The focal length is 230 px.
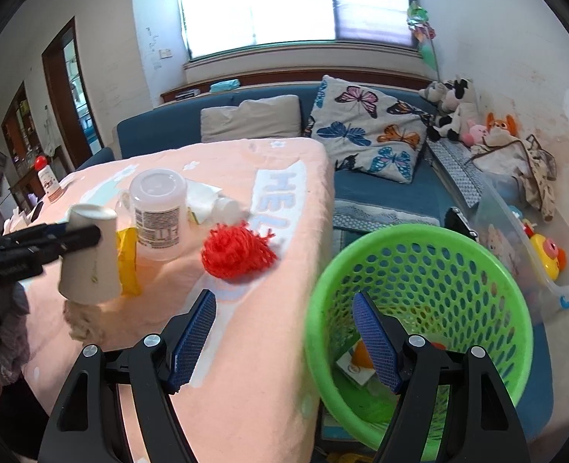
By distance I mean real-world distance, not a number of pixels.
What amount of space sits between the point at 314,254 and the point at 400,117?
101.0cm

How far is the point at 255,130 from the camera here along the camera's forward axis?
111.1cm

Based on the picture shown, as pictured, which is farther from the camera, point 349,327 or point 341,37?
point 341,37

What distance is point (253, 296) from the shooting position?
0.771 ft

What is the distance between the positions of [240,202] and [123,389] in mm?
312

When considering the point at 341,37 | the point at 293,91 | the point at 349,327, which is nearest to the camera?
the point at 349,327

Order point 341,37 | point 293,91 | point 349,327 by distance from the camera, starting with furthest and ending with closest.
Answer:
point 341,37
point 293,91
point 349,327

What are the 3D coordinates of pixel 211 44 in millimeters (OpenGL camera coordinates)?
(-661, 1688, -1521)

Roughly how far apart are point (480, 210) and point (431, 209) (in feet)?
0.816

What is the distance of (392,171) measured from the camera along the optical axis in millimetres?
901

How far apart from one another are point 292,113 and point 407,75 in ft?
2.867

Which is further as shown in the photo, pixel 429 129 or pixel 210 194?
pixel 429 129

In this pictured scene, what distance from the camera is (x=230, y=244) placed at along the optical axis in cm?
23.3

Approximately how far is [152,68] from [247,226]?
1815 mm

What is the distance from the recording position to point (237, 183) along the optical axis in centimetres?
40.9

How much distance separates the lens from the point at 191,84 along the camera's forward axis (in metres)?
1.421

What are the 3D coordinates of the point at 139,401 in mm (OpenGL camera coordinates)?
(-40, -47, -42)

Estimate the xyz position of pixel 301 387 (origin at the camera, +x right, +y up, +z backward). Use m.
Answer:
(0.015, -0.133, -0.166)

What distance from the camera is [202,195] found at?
12.53 inches

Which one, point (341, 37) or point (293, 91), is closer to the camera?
point (293, 91)

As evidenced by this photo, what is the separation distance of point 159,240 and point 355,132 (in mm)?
986

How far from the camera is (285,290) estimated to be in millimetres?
236

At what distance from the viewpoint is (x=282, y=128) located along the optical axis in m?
1.108
